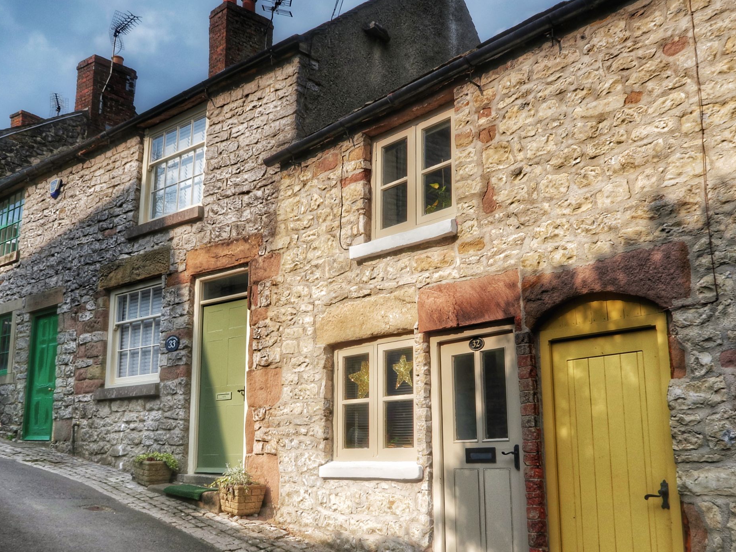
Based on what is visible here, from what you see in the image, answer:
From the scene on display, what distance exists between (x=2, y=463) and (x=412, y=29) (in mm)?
8229

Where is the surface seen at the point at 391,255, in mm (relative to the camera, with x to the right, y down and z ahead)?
(214, -183, 6808)

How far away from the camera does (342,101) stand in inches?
375

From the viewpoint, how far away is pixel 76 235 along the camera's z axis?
11719 millimetres

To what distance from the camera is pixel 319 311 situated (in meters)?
7.45

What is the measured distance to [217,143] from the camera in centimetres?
962

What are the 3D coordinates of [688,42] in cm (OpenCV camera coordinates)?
(214, -156, 495)

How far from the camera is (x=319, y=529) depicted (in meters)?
6.97

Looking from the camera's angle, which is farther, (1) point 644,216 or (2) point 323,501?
(2) point 323,501

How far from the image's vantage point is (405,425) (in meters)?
6.50

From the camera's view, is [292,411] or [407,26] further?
[407,26]

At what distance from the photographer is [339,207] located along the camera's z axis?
7461 millimetres

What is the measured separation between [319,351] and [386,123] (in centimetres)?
230

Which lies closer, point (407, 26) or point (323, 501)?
point (323, 501)

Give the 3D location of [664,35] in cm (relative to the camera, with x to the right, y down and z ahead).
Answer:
(203, -165, 510)

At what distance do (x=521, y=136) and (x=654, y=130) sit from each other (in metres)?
1.13

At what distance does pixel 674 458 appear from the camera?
180 inches

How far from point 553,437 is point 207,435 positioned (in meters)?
5.02

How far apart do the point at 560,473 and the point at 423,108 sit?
343cm

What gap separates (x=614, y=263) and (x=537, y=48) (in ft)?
6.39

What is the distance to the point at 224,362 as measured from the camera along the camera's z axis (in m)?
9.01

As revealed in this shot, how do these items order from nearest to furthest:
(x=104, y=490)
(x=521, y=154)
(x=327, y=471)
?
(x=521, y=154)
(x=327, y=471)
(x=104, y=490)

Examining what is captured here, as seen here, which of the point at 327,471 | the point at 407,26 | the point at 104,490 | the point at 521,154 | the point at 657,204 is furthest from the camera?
the point at 407,26
